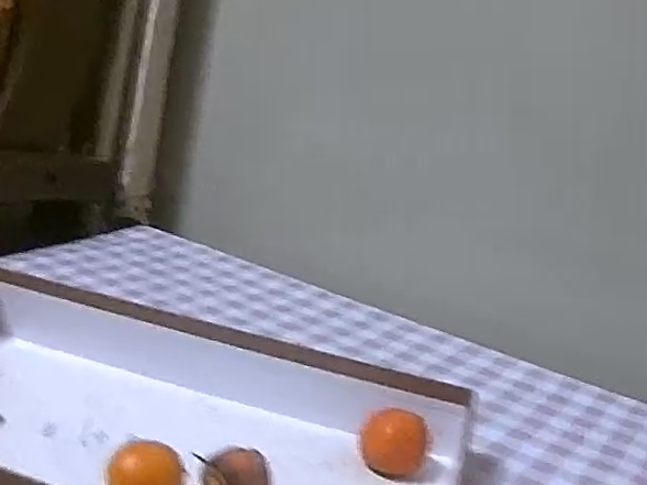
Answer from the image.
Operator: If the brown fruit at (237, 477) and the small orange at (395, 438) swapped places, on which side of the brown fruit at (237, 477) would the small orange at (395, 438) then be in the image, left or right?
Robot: Left.
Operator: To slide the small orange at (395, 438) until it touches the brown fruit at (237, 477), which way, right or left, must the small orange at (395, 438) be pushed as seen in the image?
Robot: Left.
